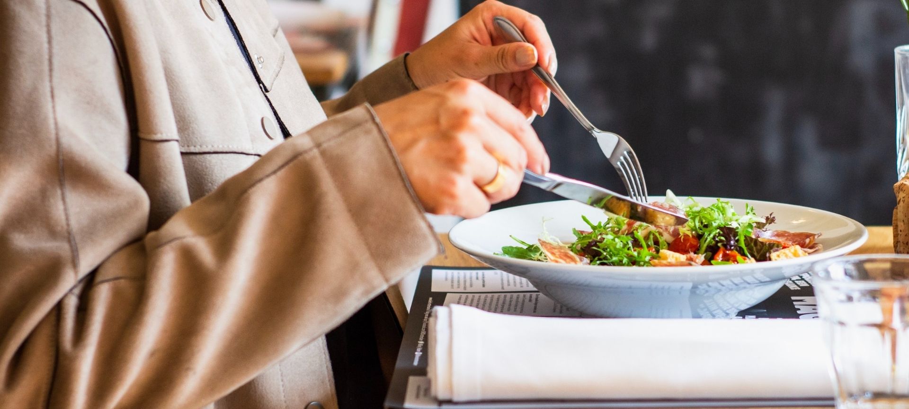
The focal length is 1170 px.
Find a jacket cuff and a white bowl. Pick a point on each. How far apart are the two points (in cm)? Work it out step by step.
Jacket cuff: pixel (379, 195), depth ≈ 66.5 cm
White bowl: pixel (648, 280), depth ≈ 71.6 cm
Difference across the image ≈ 16.9 cm
Depth difference = 71.6 - 66.5 = 5.1 cm
Distance = √(difference across the image² + depth difference²) = √(16.9² + 5.1²) = 17.7 cm
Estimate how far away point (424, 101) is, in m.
0.683
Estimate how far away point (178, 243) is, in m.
0.675
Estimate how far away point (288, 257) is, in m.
0.674
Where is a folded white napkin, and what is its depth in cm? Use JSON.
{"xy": [621, 359], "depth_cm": 64.5}
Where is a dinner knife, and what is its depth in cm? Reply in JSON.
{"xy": [603, 198], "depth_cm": 74.2}
